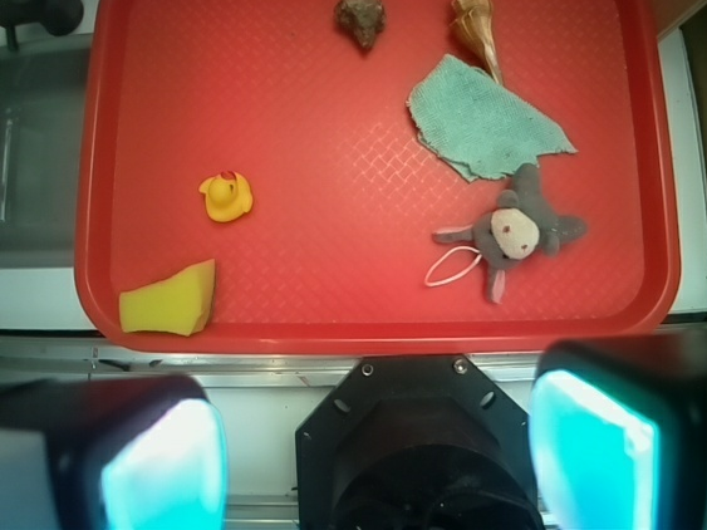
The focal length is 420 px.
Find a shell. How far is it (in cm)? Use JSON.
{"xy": [475, 16], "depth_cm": 27.7}
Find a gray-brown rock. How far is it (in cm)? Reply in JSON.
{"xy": [361, 19], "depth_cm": 27.7}
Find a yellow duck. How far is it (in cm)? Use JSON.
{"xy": [225, 195], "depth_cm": 27.7}
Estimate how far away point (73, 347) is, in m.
0.28
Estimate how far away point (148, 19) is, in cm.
29.6
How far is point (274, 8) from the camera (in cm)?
29.8
